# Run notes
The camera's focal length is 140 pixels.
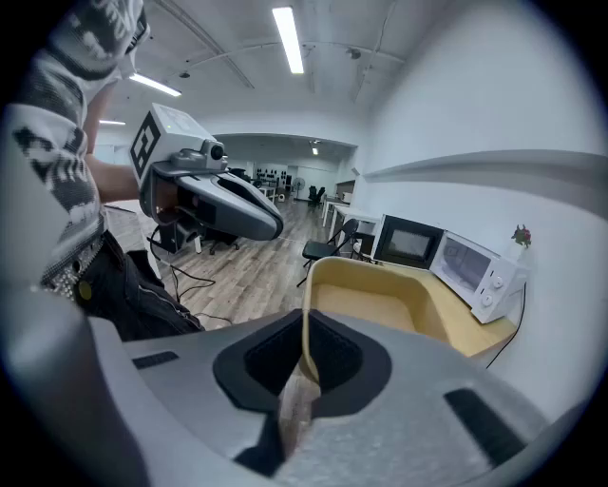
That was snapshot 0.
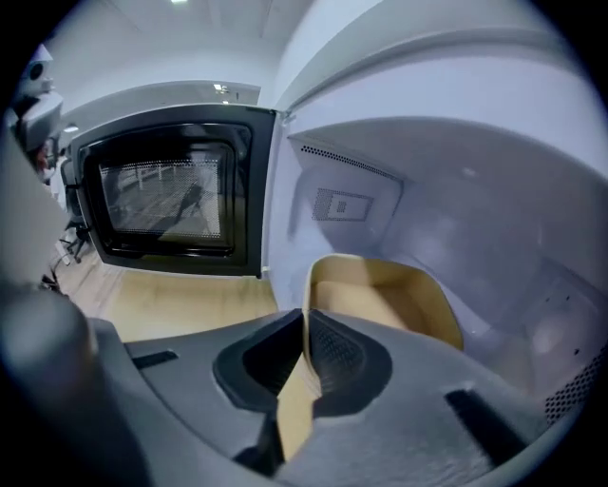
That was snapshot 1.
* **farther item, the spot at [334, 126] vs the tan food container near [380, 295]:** the tan food container near [380, 295]
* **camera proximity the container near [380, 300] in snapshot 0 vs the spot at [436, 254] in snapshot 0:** the container near [380, 300] in snapshot 0
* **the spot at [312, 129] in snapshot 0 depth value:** 2.9m
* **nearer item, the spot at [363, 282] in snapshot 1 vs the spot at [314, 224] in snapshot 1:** the spot at [363, 282] in snapshot 1
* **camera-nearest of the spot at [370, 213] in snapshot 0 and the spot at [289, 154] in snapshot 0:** the spot at [370, 213] in snapshot 0
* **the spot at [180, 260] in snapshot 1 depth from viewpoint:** 0.2m
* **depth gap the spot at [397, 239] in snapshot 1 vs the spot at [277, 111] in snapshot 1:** 0.2m
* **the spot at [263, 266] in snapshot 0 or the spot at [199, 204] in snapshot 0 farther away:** the spot at [263, 266] in snapshot 0
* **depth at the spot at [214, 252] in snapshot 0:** 1.9m
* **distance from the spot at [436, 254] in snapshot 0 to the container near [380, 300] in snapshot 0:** 0.8m
